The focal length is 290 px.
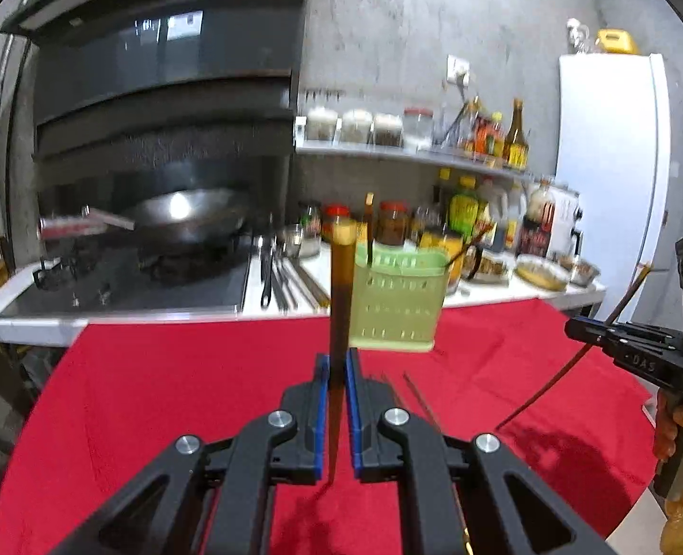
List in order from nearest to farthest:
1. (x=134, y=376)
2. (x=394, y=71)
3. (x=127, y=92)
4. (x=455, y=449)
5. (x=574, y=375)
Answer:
1. (x=455, y=449)
2. (x=134, y=376)
3. (x=574, y=375)
4. (x=127, y=92)
5. (x=394, y=71)

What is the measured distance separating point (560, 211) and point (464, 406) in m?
0.87

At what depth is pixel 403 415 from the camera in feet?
0.25

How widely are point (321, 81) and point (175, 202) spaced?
53.3cm

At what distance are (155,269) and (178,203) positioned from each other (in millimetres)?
206

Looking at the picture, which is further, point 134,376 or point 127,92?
point 127,92

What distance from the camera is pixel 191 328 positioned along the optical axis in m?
0.42

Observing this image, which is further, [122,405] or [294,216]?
[294,216]

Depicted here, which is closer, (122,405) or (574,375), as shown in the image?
(122,405)

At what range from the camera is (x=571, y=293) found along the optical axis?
0.68 m

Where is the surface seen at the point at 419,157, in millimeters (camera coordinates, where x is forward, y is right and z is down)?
(718, 209, -321)

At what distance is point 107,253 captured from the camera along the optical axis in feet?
2.26

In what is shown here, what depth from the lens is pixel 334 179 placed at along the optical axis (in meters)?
0.84

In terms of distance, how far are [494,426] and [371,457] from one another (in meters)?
0.31

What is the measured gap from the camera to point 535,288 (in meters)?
0.68

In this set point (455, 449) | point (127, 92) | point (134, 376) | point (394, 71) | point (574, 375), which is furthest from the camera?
point (394, 71)

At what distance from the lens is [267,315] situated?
1.603ft

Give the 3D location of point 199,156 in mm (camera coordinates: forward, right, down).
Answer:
(705, -394, -345)

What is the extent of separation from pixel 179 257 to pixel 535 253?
3.377ft

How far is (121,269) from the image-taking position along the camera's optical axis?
594 millimetres

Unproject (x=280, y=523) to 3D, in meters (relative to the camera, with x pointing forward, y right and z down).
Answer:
(0.181, -0.051, 0.208)

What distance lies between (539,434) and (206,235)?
638 mm

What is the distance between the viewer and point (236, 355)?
381 mm
